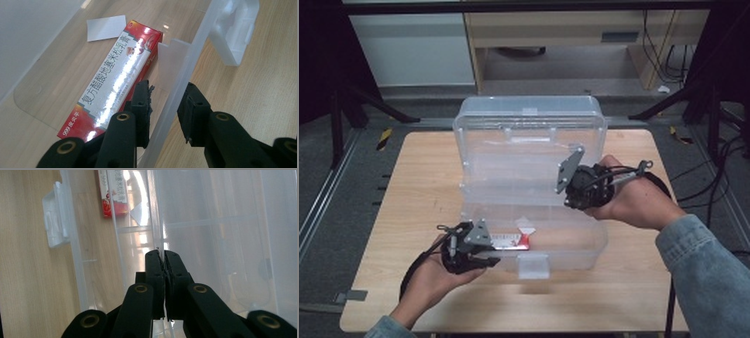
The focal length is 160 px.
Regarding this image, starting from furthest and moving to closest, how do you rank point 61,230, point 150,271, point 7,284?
point 7,284, point 61,230, point 150,271

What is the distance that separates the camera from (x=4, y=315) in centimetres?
22.9

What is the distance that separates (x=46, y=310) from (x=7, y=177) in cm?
21.4

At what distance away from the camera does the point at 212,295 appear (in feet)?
0.229

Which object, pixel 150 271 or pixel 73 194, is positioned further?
pixel 73 194

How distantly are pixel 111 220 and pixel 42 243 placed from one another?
0.115 m

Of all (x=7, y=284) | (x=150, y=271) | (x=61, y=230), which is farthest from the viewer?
(x=7, y=284)

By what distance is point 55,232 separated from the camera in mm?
197

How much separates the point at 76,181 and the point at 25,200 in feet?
0.272

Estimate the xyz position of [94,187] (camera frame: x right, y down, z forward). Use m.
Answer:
(-0.094, -0.115, 0.273)

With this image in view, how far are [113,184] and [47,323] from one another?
9.49 inches

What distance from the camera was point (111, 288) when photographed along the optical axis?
0.274m

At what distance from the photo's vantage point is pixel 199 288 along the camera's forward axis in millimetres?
75

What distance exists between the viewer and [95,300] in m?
0.266

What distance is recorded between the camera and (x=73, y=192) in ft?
0.865

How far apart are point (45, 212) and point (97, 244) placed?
89mm

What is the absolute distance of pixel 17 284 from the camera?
0.235 m

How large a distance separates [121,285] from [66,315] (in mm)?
99

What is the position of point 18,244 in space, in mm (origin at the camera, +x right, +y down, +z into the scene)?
(-199, -14, 238)

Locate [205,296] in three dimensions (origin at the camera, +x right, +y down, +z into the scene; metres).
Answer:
(0.025, 0.018, 0.069)

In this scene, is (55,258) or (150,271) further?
(55,258)

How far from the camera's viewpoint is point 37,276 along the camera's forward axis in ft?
0.797
